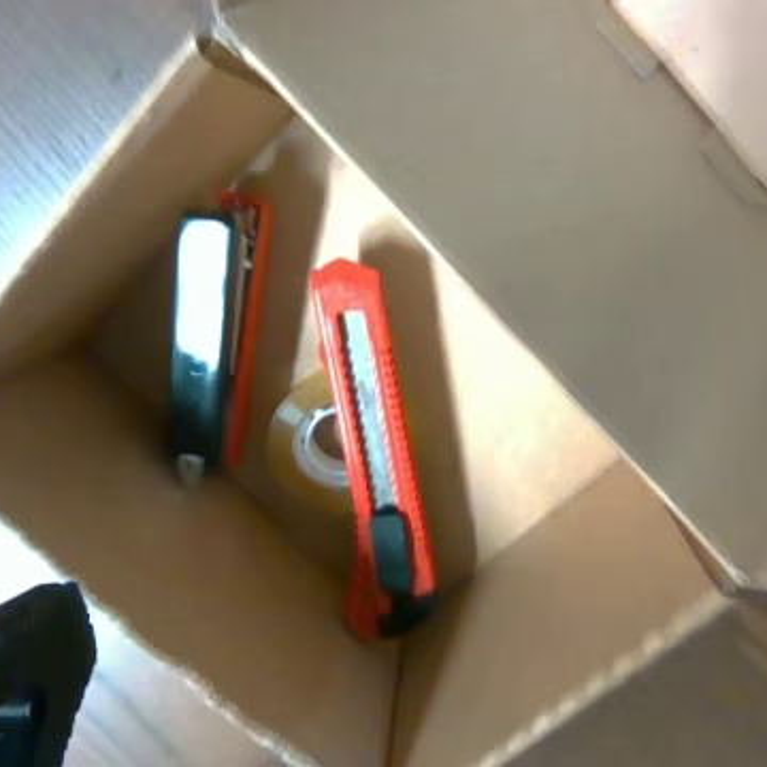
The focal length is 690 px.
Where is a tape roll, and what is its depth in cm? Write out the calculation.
Location: (301, 448)
Endpoints: (292, 389), (315, 506)
Size in pixels = sqrt((315 - 292)^2 + (506 - 389)^2) = 119 px
Real size: about 5.0 cm
Depth = focal length * real size / size in pixels = 690 * 5.0 / 119 = 29.0 cm
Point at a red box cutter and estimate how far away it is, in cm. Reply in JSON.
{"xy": [390, 599], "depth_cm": 27.5}
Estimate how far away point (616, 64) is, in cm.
23.1
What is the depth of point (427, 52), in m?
0.185
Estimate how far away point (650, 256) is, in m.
0.210
